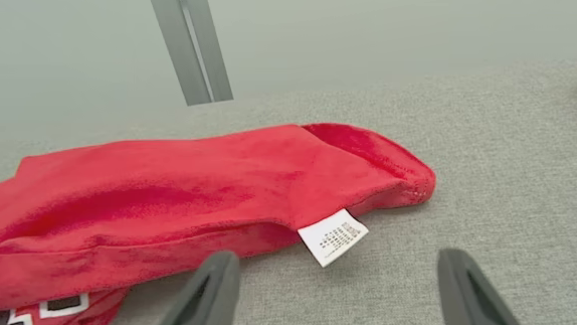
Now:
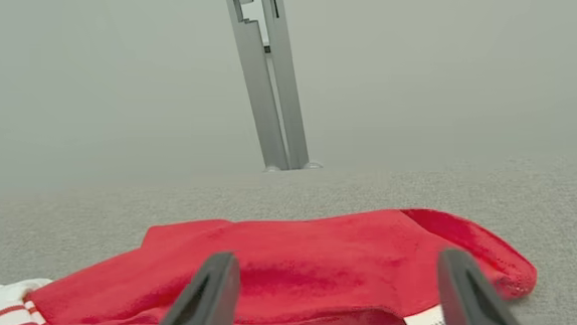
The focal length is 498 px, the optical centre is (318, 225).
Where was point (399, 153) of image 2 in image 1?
[326, 86]
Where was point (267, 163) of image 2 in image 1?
[189, 102]
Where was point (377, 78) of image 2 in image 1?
[297, 7]
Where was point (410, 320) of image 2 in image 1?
[304, 231]
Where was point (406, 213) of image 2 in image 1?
[307, 129]
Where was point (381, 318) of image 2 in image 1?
[274, 231]
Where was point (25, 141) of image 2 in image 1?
out of view
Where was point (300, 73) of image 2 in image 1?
[215, 5]
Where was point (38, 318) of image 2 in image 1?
out of view
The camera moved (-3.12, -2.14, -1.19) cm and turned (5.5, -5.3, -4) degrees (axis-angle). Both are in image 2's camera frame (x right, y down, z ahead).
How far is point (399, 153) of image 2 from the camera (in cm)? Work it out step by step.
Same point in image 1: (326, 86)
Lens distortion: small
Corrected for the turn = (326, 86) rotated by (-5.5, 5.3, 4) degrees = (380, 138)
Shift in x = 380 - 399 = -19 px
Pixels from centre = 380 - 318 = 62 px
Depth = (focal length * move right - pixels from centre * move ahead) / shift = (498 * (-3.12) - 62 * (-1.19)) / (-19) = (-1553.76 - (-73.78)) / (-19) = -1479.98 / (-19) = 77.9 cm
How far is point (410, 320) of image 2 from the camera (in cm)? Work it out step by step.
Same point in image 1: (304, 231)
Lens distortion: small
Corrected for the turn = (304, 231) rotated by (-5.5, 5.3, 4) degrees = (348, 280)
Shift in x = 348 - 410 = -62 px
Pixels from centre = 348 - 318 = 30 px
Depth = (focal length * move right - pixels from centre * move ahead) / shift = (498 * (-3.12) - 30 * (-1.19)) / (-62) = (-1553.76 - (-35.7)) / (-62) = -1518.06 / (-62) = 24.5 cm
